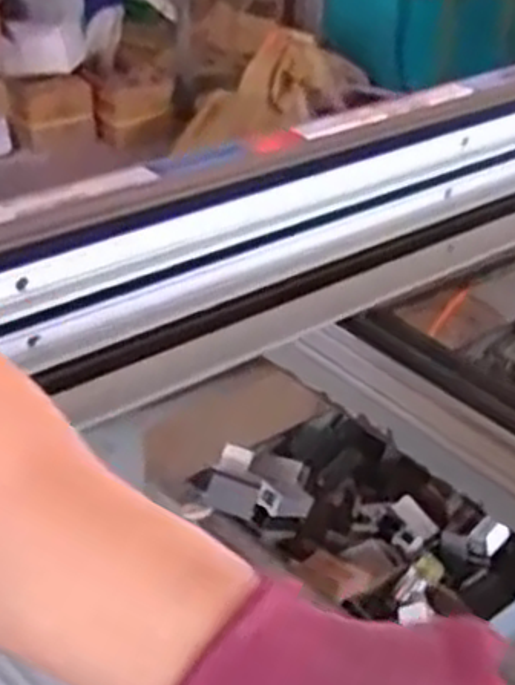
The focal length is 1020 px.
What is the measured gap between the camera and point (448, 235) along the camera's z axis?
1167 millimetres

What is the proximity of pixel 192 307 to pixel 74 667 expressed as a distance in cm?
63.5

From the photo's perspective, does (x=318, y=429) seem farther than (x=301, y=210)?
Yes

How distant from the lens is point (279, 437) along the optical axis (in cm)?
133.5

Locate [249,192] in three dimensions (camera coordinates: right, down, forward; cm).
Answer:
(-0.6, -12.7, 90.3)

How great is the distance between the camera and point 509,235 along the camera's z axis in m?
1.25

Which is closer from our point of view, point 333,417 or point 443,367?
point 443,367

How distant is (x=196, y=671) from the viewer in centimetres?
33.8

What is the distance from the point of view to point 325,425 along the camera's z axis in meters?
1.32

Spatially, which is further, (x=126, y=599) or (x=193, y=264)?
(x=193, y=264)

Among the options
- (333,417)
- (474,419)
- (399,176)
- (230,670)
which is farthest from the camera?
(333,417)

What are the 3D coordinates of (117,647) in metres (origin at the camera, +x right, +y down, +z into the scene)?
(-0.048, 0.104, 0.344)

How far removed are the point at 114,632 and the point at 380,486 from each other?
0.97m

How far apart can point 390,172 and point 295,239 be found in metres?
0.12

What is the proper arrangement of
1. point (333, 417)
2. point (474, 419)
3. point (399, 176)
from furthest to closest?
point (333, 417)
point (399, 176)
point (474, 419)

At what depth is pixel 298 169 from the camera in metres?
0.94

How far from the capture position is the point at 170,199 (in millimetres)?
873

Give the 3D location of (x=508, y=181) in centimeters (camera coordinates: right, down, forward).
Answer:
(29.3, -18.7, 119.9)

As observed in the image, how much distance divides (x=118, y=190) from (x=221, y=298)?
0.17m

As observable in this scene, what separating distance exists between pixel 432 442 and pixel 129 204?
0.37 meters

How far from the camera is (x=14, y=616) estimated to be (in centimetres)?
34.7

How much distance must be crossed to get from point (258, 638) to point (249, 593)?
1.6 centimetres

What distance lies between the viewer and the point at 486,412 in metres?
0.94
